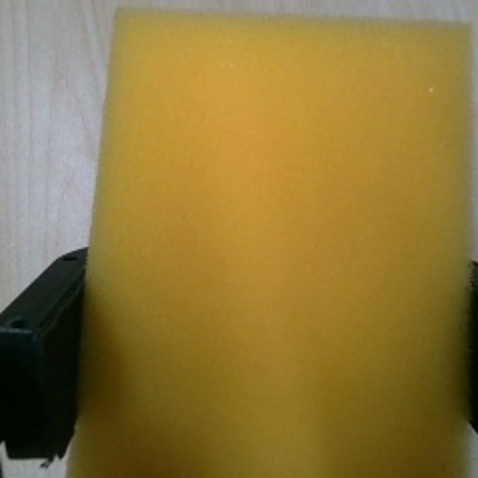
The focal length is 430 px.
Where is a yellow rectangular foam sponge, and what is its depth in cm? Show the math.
Location: (275, 347)
Endpoints: (91, 242), (467, 258)
Size in pixels = √((467 − 91)² + (258 − 242)²) = 376 px
Actual size ≈ 6.7 cm
Depth = focal length × actual size ÷ size in pixels = 430 × 6.7 ÷ 376 = 7.7 cm
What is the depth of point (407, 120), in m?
0.08
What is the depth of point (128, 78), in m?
0.08
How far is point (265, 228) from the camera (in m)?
0.07
